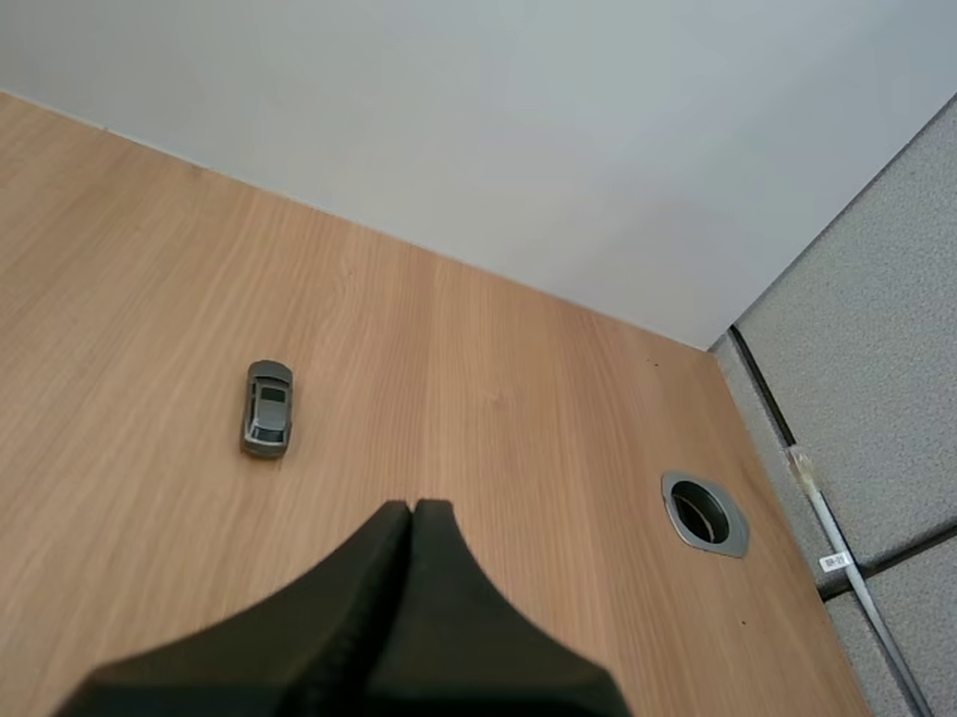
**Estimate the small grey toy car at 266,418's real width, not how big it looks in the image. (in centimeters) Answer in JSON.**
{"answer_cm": 2.5}

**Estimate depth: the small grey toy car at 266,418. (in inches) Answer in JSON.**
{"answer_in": 12.8}

